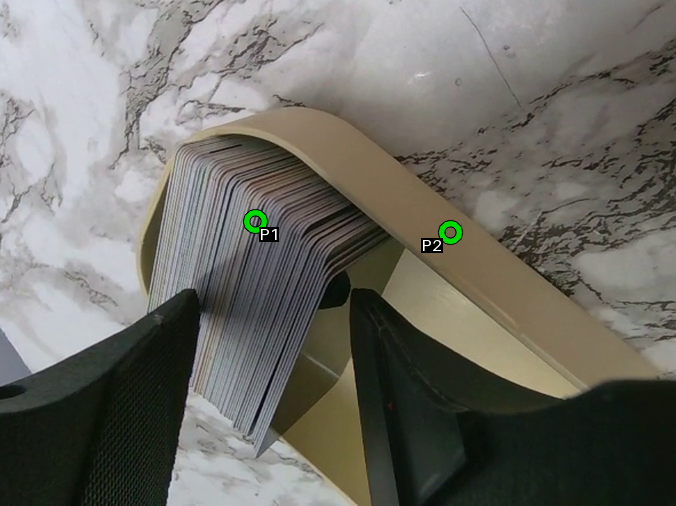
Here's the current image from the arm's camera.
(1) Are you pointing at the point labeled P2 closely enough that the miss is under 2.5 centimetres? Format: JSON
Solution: {"estimate": false}
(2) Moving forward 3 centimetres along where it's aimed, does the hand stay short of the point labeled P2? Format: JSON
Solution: {"estimate": false}
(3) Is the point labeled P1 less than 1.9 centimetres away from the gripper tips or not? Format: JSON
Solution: {"estimate": false}
